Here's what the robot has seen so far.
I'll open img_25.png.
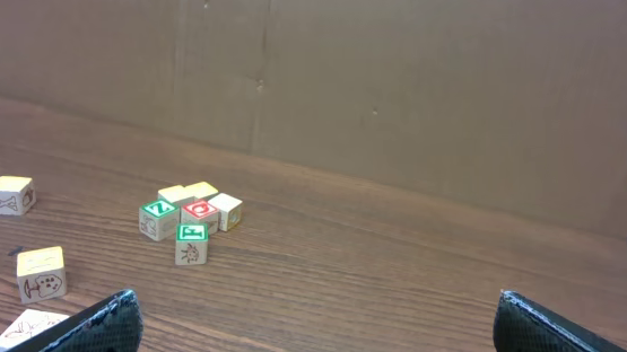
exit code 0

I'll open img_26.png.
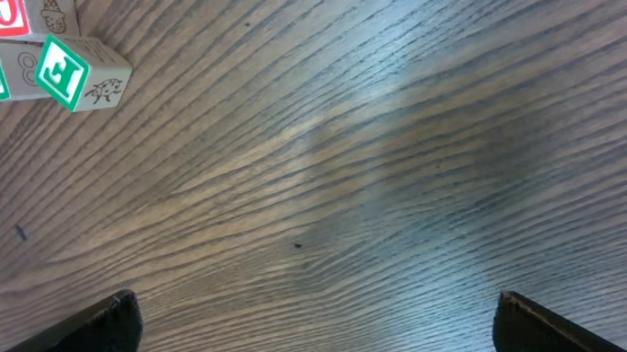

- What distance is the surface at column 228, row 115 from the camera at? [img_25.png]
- 63.0 centimeters.
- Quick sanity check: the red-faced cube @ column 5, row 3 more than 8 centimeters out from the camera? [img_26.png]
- Yep.
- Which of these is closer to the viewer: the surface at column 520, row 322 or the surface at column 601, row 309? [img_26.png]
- The surface at column 520, row 322.
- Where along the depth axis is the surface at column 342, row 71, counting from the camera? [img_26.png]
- 17.9 centimeters.
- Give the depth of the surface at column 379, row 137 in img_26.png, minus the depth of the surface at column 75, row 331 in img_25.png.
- 11.2 centimeters.
